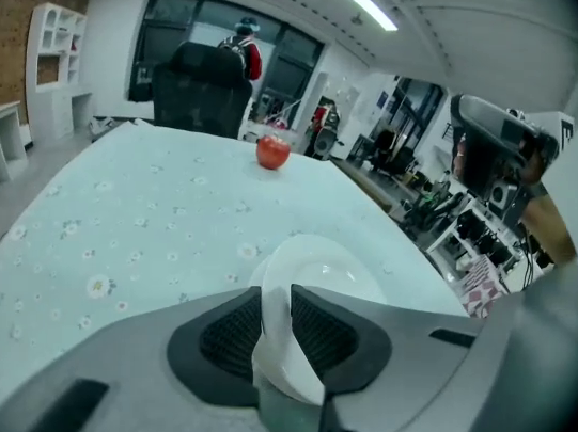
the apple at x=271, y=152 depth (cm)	35.1
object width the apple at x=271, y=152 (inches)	3.1
